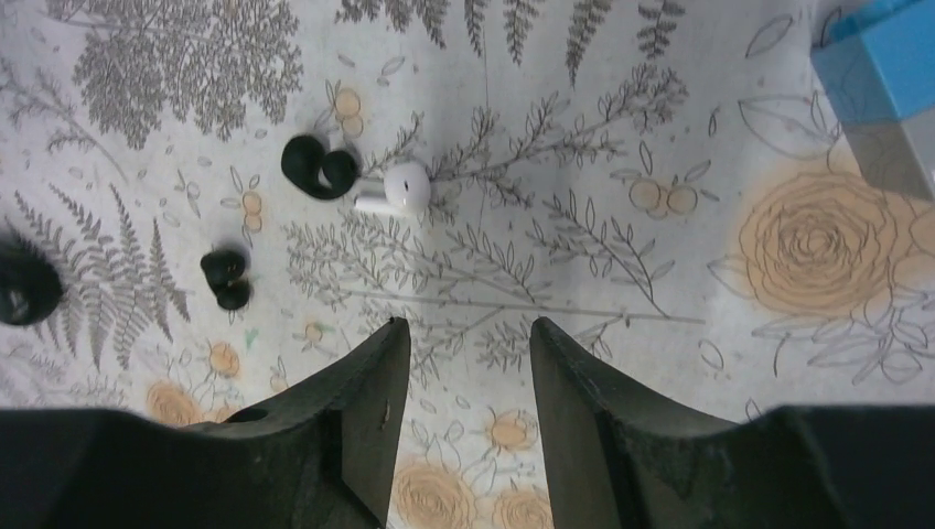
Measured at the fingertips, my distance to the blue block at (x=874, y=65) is eleven centimetres.
